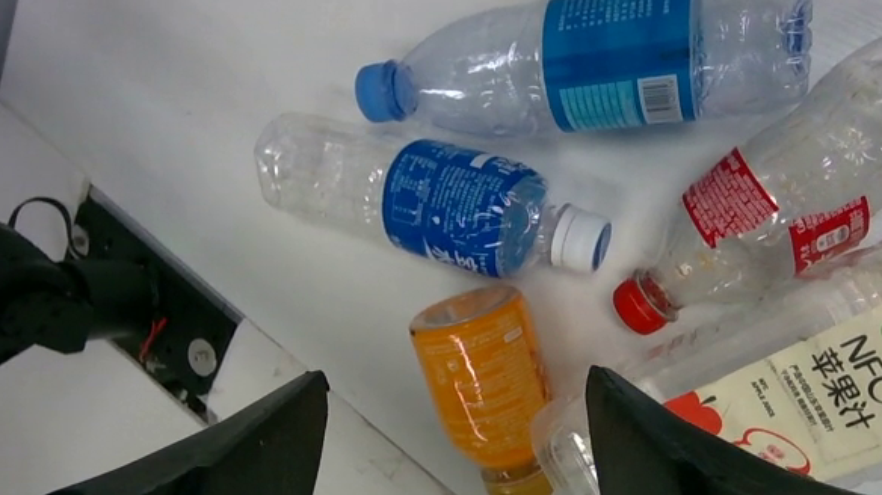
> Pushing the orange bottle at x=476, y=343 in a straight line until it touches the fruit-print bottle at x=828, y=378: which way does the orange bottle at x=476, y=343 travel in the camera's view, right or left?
Right.
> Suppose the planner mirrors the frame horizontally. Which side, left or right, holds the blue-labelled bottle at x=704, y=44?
Left.
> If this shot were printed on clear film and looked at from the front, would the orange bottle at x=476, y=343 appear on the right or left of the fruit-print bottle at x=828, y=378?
Left.
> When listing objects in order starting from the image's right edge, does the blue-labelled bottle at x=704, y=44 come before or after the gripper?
Before.
